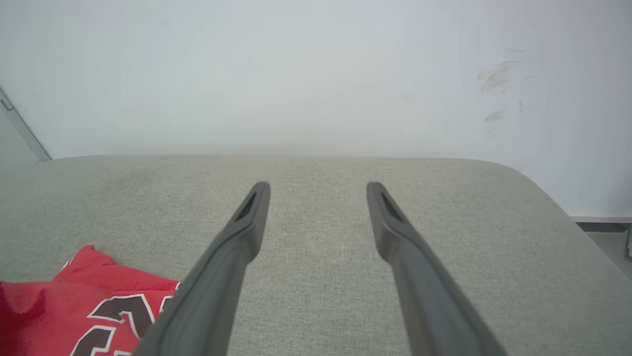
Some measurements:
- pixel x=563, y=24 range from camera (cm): 45.2
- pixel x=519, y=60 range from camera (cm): 49.6
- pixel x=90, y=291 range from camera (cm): 21.9
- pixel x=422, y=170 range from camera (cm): 42.4
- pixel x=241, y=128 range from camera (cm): 66.0
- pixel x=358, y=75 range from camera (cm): 55.6
